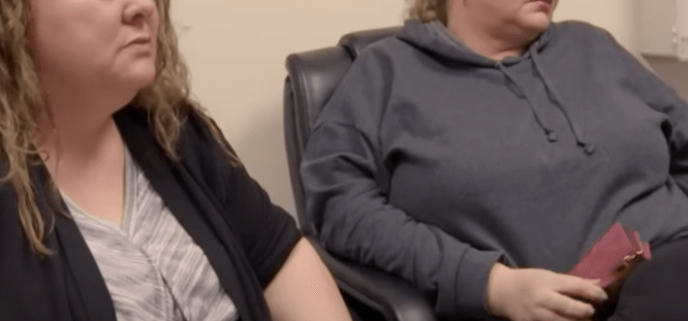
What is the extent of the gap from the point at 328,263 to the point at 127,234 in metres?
0.57

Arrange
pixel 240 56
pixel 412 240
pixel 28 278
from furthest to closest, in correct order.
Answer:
pixel 240 56 > pixel 412 240 > pixel 28 278

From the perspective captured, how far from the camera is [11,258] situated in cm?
116

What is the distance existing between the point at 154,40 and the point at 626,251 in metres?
0.74

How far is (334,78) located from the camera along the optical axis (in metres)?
2.01

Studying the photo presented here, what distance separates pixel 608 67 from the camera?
2015mm

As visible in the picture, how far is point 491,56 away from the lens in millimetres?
2037

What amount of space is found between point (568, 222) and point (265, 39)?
741 millimetres

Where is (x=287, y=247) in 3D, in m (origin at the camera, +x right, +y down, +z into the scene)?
(-0.08, 0.12, 1.51)

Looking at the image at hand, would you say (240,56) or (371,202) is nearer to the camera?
(371,202)

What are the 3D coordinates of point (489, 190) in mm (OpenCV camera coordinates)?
(240, 50, 1799)

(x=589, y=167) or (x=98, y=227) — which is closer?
(x=98, y=227)

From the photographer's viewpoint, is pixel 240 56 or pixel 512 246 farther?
pixel 240 56

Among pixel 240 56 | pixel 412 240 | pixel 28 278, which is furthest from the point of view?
pixel 240 56

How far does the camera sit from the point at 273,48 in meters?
2.19

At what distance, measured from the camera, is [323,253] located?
72.6 inches

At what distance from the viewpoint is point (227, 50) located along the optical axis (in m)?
2.16

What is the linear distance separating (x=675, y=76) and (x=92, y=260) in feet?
5.53

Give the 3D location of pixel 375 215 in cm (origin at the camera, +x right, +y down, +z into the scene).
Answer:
(5, 9, 177)

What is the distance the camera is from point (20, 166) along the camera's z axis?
1.19m

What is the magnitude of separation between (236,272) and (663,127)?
0.95 metres

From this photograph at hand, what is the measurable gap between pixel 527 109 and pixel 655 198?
0.87 feet

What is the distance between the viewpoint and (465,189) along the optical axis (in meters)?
1.80
